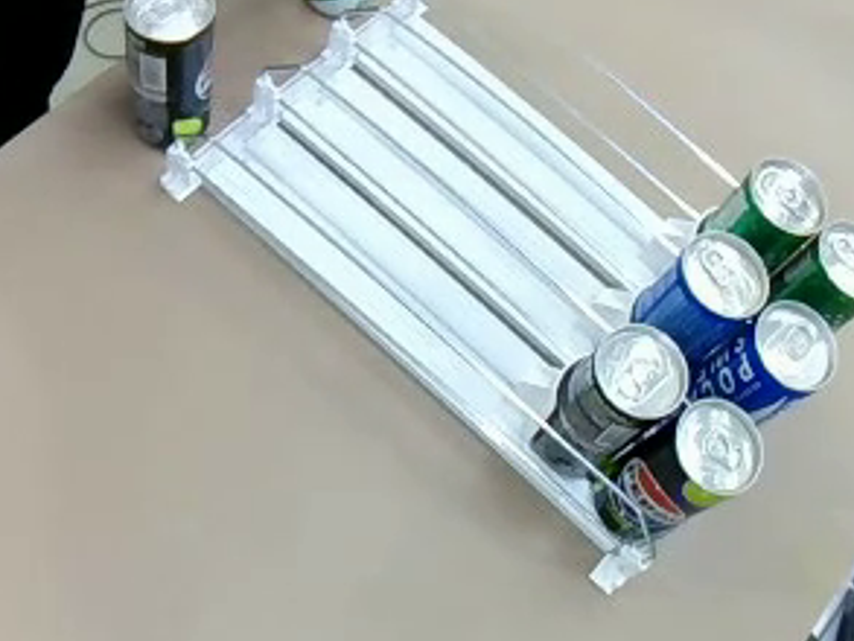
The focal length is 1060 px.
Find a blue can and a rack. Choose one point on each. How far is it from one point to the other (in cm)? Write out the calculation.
Blue can: pixel (715, 284), depth ≈ 53.1 cm
Rack: pixel (424, 196), depth ≈ 67.5 cm
Gap across the image ≈ 16.4 cm
Depth gap = 67.5 - 53.1 = 14.4 cm
Distance = √(gap across the image² + depth gap²) = √(16.4² + 14.4²) = 21.8 cm
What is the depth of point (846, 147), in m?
0.765
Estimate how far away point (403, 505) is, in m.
0.617
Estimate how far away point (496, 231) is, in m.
0.676
